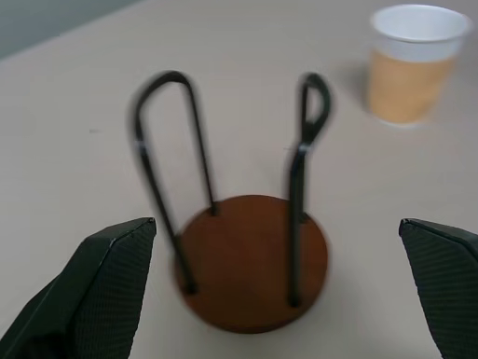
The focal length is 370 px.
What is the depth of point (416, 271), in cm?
9.7
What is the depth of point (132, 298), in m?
0.09
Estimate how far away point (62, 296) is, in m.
0.06
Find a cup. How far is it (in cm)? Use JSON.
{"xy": [401, 86], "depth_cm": 30.4}
